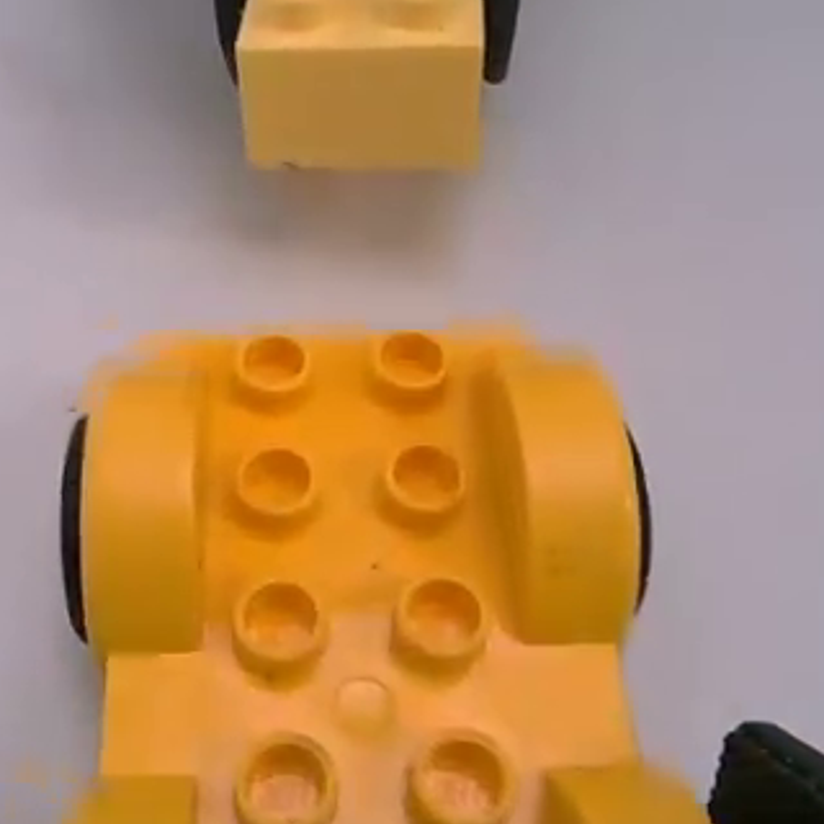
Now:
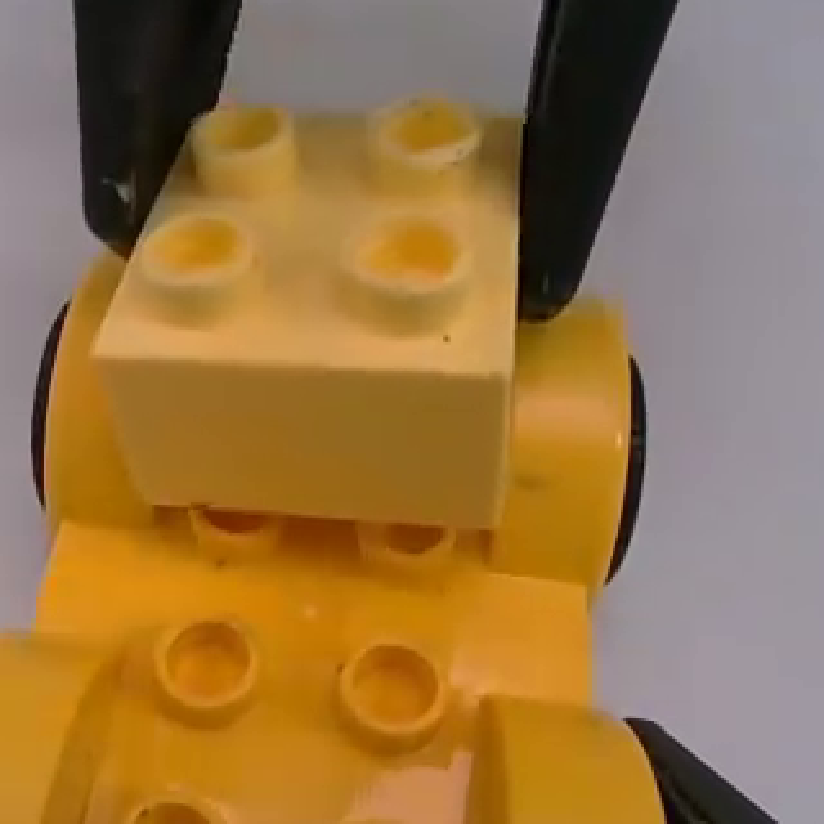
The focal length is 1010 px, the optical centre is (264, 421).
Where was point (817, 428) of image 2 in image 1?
[755, 420]
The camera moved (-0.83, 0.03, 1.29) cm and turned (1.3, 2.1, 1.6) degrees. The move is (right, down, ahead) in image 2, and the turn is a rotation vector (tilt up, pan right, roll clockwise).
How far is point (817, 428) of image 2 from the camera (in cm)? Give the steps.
In image 1: (755, 420)
Lens distortion: small
Without the rotation = (755, 420) rotated by (-1.3, -2.1, -1.6) degrees = (710, 430)
Shift in x = 710 - 817 = -107 px
Pixels from centre = 710 - 264 = 446 px
Depth = (focal length × move right - pixels from centre × move ahead) / shift = (1010 × (-0.83) - 446 × 1.29) / (-107) = (-838.3 - 575.34) / (-107) = -1413.64 / (-107) = 13.2 cm
